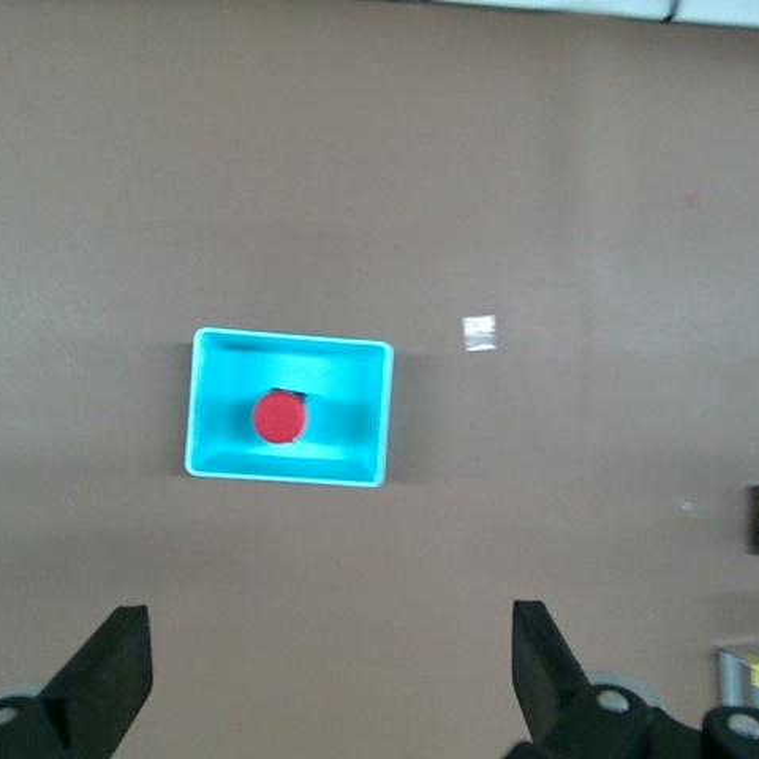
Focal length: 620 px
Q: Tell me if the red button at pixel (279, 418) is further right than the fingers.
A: Nope
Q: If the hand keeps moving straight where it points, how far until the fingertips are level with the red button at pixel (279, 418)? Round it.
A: 29 centimeters
